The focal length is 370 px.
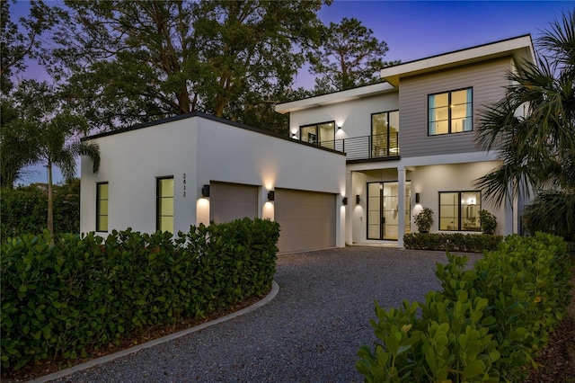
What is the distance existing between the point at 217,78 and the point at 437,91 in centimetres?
930

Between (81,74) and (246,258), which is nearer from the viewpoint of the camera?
(246,258)

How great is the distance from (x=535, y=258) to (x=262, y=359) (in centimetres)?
290

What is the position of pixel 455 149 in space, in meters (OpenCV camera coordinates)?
(5.83, -1.45, 12.73)

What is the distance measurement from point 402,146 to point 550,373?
11.2m

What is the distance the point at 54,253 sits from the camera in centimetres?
321

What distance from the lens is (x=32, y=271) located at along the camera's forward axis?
300cm

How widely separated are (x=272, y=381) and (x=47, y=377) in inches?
73.5

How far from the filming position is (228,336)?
4082mm

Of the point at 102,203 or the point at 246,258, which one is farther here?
the point at 102,203

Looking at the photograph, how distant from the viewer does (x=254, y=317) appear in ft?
15.8

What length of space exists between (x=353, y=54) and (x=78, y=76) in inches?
643

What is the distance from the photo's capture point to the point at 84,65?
1697 centimetres

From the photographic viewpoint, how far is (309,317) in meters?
4.83

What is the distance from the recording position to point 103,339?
3488 mm

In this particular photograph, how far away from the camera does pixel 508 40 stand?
11.3 meters

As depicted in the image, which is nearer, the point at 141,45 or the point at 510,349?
the point at 510,349

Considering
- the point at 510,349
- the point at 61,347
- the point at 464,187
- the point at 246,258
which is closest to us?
the point at 510,349

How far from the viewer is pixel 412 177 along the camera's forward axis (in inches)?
572

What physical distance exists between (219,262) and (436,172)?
453 inches

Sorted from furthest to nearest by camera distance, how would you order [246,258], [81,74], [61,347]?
[81,74] → [246,258] → [61,347]

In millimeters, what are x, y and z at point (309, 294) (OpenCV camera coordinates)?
(370, 1728, 6145)

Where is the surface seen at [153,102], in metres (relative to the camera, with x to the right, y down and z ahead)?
(-6.87, -4.57, 18.70)
